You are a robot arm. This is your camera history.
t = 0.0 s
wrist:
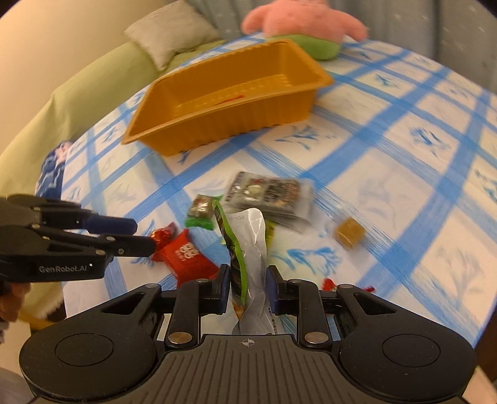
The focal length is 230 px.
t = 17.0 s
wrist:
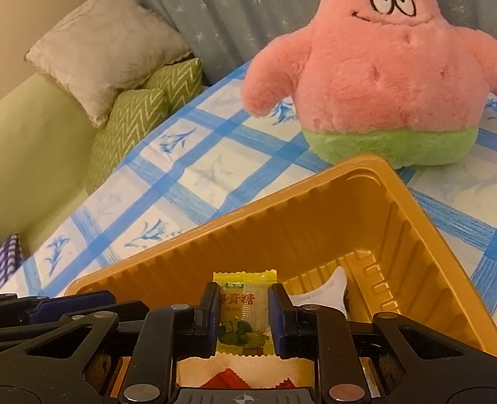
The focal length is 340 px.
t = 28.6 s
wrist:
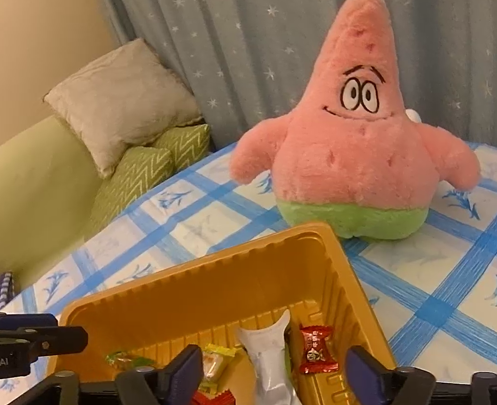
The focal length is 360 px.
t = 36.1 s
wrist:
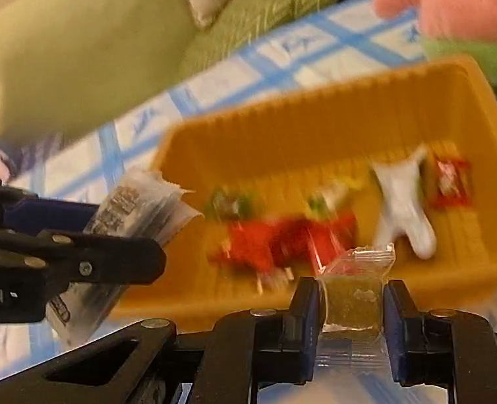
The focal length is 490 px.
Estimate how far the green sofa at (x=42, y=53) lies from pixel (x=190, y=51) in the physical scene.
Measured in 3D, the distance from pixel (x=190, y=51) to the green sofa at (x=42, y=53) is 0.432 metres.

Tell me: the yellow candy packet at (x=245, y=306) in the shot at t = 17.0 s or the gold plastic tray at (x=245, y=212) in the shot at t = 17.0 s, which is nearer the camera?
Out of the yellow candy packet at (x=245, y=306) in the shot at t = 17.0 s and the gold plastic tray at (x=245, y=212) in the shot at t = 17.0 s, closest to the camera is the yellow candy packet.

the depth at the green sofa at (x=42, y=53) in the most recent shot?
The photo places the green sofa at (x=42, y=53) in the most recent shot at a depth of 1.257 metres.

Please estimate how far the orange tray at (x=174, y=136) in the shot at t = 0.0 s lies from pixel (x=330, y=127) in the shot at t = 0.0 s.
The straight-line distance between the orange tray at (x=174, y=136) in the shot at t = 0.0 s and pixel (x=330, y=127) in the shot at t = 0.0 s is 0.199 metres.

